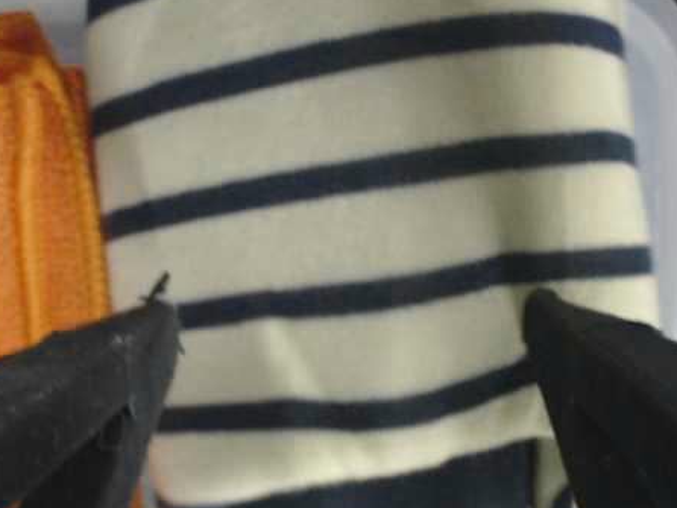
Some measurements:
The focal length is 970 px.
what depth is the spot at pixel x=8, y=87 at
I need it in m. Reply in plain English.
The distance from the camera to the spot at pixel x=8, y=87 is 0.197 metres.

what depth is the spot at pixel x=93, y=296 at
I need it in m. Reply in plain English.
The distance from the camera to the spot at pixel x=93, y=296 is 0.211 metres.

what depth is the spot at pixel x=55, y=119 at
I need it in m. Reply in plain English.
The distance from the camera to the spot at pixel x=55, y=119 is 0.200 metres.

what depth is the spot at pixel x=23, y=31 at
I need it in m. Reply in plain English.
The distance from the camera to the spot at pixel x=23, y=31 is 0.202 metres.

